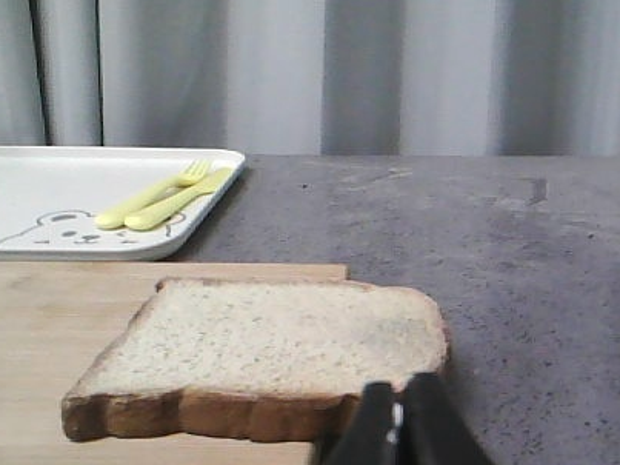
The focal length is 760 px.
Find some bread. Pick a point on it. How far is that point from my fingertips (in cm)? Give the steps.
Where the fingertips would meet: at (414, 435), depth ≈ 11.7 cm
Bread: at (257, 361), depth ≈ 29.6 cm
Ahead = object depth - fingertip depth = 29.6 - 11.7 = 17.9 cm
Right of the fingertips ≈ -5.7 cm
Down from the fingertips ≈ 2.0 cm
Total distance = √(ahead² + right² + down²) = √(17.9² + (-5.7)² + 2.0²) = 18.9 cm
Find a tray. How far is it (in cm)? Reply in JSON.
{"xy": [22, 202], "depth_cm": 58.6}
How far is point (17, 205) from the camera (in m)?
0.578
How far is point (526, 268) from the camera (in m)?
0.474
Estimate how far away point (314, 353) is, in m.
0.302
